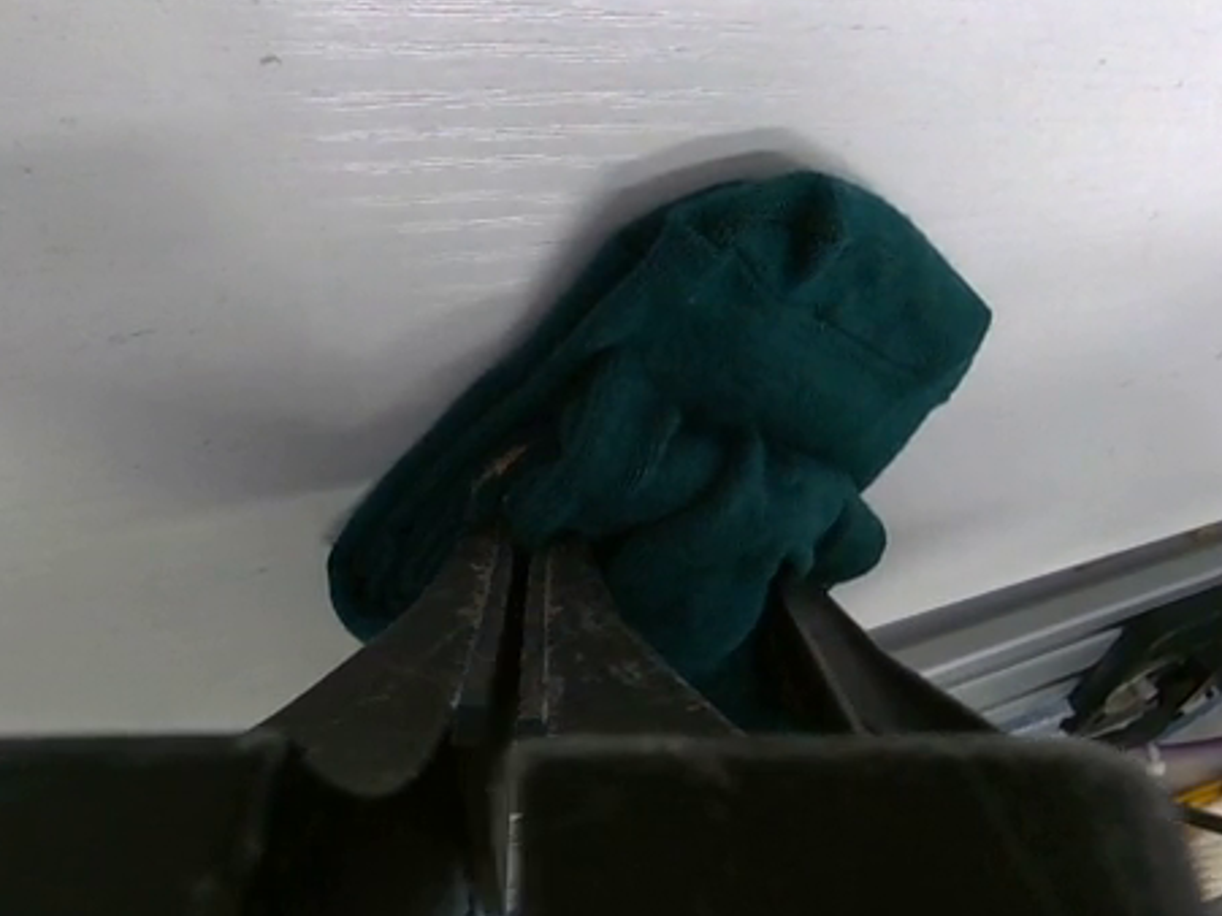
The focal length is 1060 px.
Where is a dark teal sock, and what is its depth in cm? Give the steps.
Position in the image: (741, 399)
Edge pixels: (532, 331), (782, 572)
Apparent span = √((782 - 532)² + (572 - 331)²) = 347 px
True span ≈ 4.9 cm
Depth = focal length × true span / apparent span = 1060 × 4.9 / 347 = 15.0 cm
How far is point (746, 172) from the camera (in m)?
0.142
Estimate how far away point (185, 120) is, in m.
0.105
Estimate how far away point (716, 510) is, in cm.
14.3
